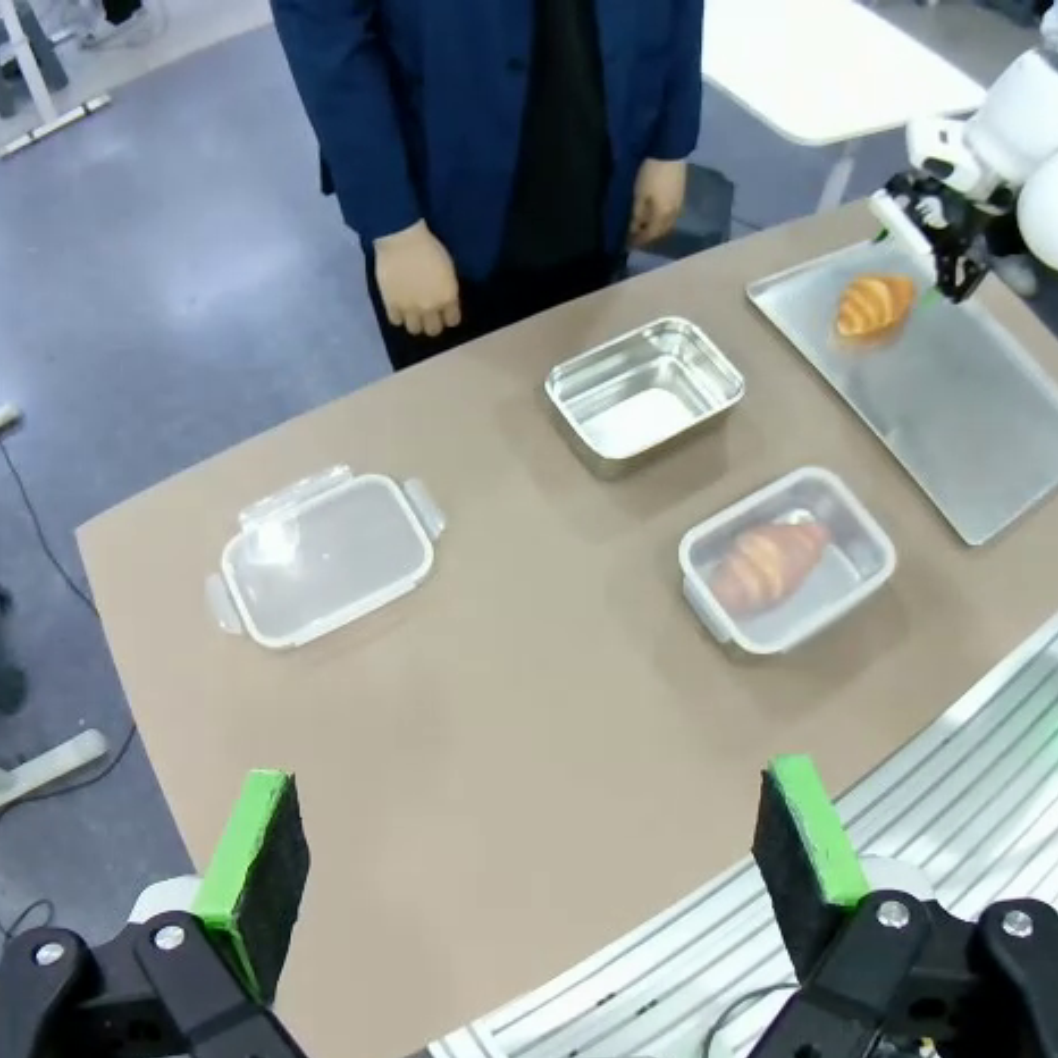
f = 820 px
From the camera's view, would pushing the croissant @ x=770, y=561 on its right side make it slide toward the lid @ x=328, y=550?
1) yes
2) no
Answer:
1
Which would be the incorrect pick if the instruction was 'take the one on the left in this view', the croissant or the lid?
1) the croissant
2) the lid
Answer:
1
If each half of the frame held a separate inventory, which half's inventory, right or left, would contain the container @ x=857, y=566?
1) right
2) left
Answer:
1
